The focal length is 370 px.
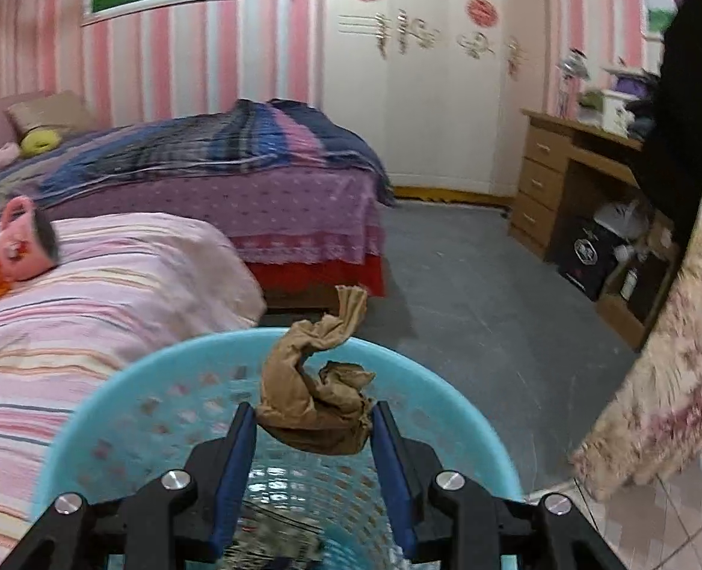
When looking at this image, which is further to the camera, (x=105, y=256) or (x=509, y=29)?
(x=509, y=29)

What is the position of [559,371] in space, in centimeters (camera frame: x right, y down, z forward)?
(65.5, 25.2, 99.8)

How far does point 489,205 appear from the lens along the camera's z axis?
2.503 meters

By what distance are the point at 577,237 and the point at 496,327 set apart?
2.577ft

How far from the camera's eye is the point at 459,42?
1.952 meters

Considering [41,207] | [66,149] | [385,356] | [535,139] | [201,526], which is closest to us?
[201,526]

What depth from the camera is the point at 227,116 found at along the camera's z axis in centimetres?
176.5

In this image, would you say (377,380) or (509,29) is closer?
(377,380)

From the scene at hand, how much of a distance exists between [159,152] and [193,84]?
1.953 meters

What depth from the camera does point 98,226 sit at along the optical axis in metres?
0.420

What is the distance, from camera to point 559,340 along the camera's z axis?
1.148m

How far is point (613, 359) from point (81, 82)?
3740 millimetres

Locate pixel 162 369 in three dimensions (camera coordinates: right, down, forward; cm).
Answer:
(-12.2, 5.4, 21.5)

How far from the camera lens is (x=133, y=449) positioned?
194mm

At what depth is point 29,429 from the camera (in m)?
0.151

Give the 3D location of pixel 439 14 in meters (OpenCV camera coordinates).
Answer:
(0.607, -1.715, 1.846)

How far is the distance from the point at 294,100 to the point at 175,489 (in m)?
2.900

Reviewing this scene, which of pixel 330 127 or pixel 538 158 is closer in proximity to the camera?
pixel 330 127

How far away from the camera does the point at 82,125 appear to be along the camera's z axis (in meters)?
2.024

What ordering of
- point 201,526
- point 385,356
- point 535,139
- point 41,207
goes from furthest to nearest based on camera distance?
point 535,139 > point 41,207 > point 385,356 > point 201,526

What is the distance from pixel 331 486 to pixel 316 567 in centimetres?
7.8

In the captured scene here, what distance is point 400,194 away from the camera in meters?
2.382

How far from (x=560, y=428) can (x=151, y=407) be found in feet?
3.115
